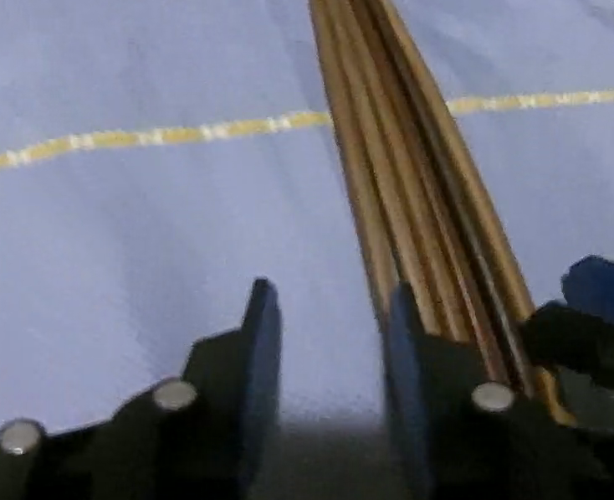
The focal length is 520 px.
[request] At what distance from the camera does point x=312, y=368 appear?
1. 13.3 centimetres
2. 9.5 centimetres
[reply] 1
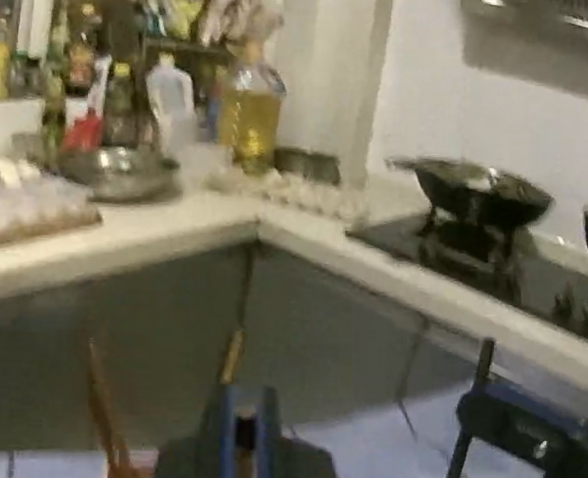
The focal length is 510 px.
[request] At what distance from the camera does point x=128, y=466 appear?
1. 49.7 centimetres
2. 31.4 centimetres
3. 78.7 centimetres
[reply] 2
